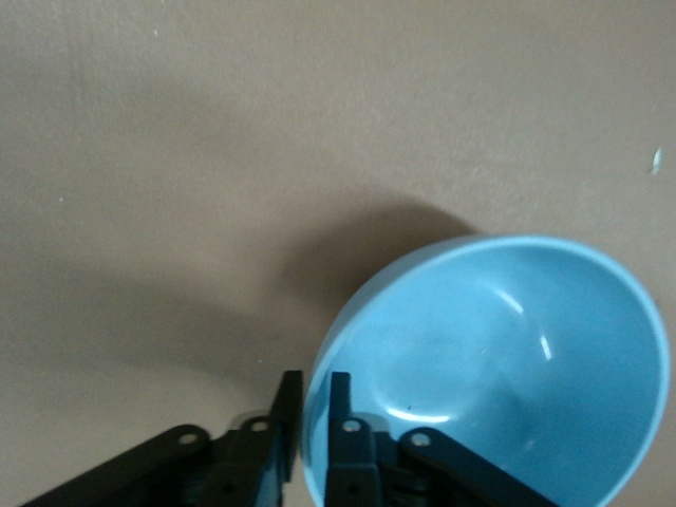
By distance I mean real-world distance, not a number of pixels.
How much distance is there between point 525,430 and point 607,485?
34 mm

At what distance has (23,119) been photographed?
0.14 meters

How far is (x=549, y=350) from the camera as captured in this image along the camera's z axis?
0.577 ft

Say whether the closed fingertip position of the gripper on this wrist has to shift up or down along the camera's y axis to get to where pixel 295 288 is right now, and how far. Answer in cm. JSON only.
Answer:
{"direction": "up", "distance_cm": 4.9}

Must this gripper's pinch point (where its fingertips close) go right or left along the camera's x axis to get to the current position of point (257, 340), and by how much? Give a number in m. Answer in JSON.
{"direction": "left", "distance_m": 0.025}

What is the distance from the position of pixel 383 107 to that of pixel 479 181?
5.0 centimetres

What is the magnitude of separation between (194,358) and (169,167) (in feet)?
0.26

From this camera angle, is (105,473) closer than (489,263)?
Yes

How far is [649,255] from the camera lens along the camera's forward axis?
19.4 cm

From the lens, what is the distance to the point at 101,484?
9.4 centimetres

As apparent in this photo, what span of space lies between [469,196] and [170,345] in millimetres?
138

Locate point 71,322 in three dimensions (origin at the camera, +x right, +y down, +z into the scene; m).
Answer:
(-0.105, 0.025, 0.158)

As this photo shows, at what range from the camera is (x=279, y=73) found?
0.15 m

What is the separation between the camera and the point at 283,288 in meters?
0.17

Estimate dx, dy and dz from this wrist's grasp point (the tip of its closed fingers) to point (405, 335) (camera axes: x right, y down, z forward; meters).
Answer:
(0.038, -0.029, 0.011)

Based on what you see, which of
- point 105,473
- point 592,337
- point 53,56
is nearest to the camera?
point 105,473

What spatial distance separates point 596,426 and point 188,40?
0.21 meters

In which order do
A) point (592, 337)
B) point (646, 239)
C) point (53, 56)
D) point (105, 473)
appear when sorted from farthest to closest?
point (646, 239)
point (592, 337)
point (53, 56)
point (105, 473)

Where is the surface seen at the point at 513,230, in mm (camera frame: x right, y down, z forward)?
(76, -12, 180)

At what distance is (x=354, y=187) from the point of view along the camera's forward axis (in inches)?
6.48

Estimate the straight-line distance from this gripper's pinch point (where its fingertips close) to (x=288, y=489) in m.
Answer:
0.07

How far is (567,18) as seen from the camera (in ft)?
0.53

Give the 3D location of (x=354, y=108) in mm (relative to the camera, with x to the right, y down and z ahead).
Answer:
(5, -58, 158)

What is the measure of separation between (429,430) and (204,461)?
0.06 metres

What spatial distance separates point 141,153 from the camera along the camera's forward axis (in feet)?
0.48
